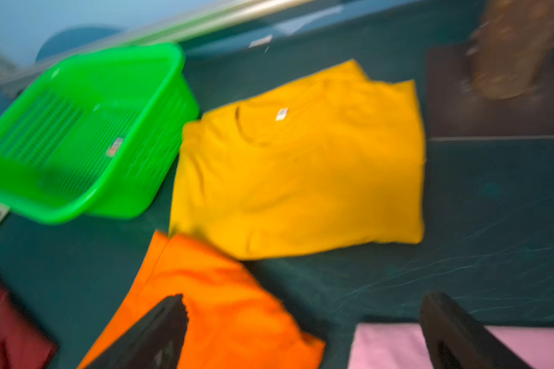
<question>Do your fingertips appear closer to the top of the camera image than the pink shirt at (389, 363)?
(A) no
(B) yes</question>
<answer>B</answer>
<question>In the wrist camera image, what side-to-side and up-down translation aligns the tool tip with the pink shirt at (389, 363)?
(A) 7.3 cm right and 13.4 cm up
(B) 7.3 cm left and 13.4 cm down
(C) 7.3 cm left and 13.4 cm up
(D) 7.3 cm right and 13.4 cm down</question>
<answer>D</answer>
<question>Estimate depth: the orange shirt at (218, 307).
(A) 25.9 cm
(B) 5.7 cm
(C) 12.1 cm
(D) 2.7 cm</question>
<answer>A</answer>
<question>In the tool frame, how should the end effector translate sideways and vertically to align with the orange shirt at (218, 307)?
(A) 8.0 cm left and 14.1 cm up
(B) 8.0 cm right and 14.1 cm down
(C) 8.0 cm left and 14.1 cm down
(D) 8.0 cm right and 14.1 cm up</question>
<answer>C</answer>
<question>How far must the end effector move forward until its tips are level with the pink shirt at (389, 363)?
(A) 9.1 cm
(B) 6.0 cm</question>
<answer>B</answer>
